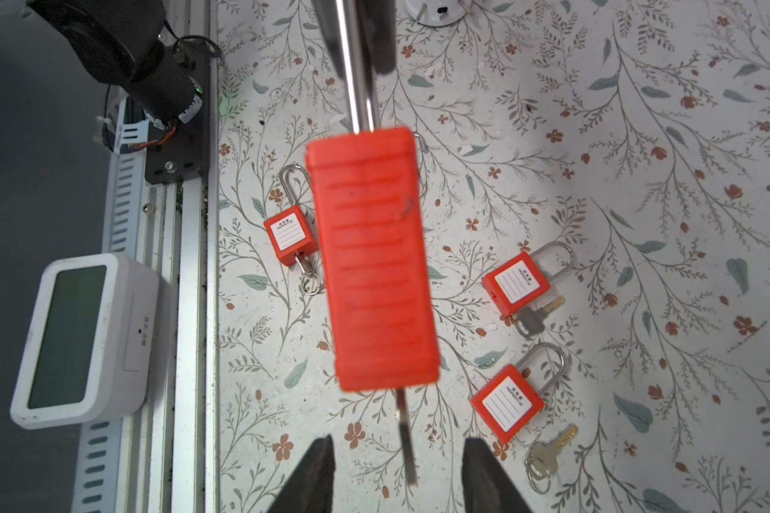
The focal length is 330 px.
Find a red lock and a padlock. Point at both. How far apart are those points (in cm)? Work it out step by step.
Red lock: pixel (288, 228), depth ≈ 32.3 cm
Padlock: pixel (507, 401), depth ≈ 26.0 cm
Gap in the image plane ≈ 24.0 cm
Depth gap = 32.3 − 26.0 = 6.3 cm
Total distance = √(gap in the image plane² + depth gap²) = √(24.0² + 6.3²) = 24.8 cm
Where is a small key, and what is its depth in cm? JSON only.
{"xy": [529, 317], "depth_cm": 29.6}
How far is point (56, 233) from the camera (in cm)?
36.6
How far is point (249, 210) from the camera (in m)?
0.36
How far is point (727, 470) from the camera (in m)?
0.25
